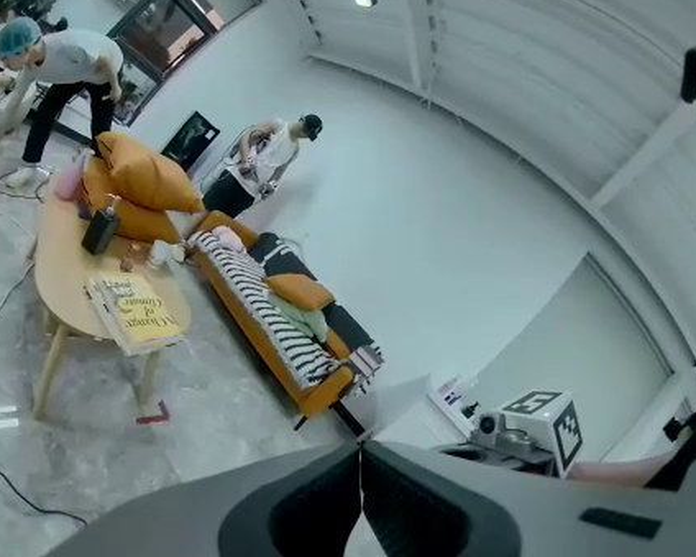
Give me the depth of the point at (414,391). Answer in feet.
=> 6 feet
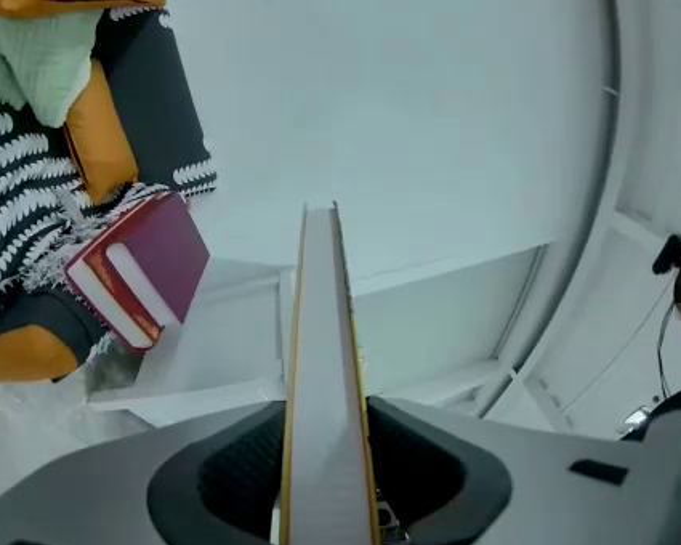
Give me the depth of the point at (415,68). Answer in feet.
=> 2 feet
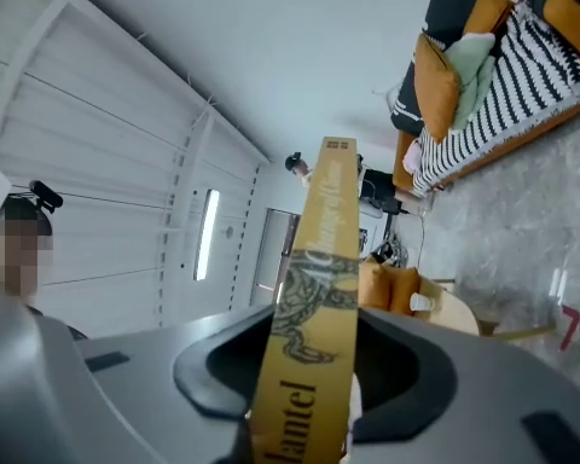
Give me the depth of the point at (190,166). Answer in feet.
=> 7 feet
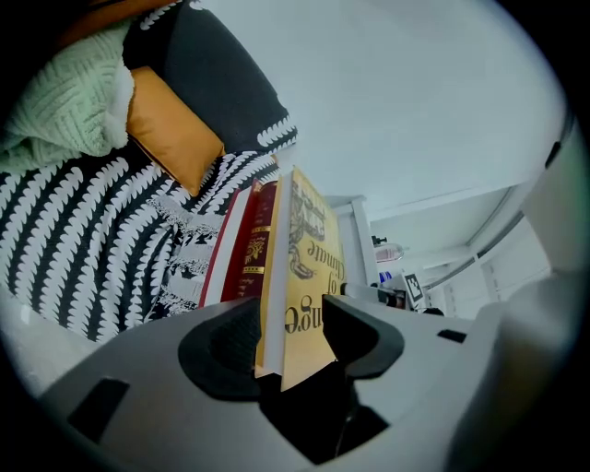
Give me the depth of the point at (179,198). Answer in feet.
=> 1 foot
